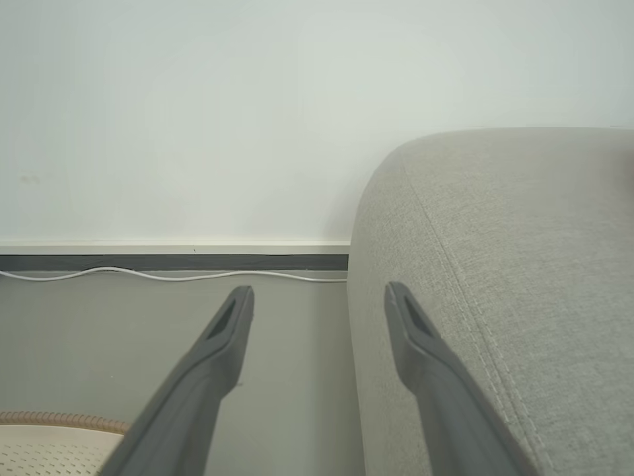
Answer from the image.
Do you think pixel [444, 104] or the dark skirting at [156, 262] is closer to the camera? Pixel [444, 104].
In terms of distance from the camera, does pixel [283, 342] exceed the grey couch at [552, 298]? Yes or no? Yes.
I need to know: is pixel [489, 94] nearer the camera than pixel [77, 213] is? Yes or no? Yes.
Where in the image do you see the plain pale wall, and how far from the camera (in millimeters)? [156, 99], 503 millimetres
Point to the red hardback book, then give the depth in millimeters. I'd need a view that shows the red hardback book, and this one doesn't.
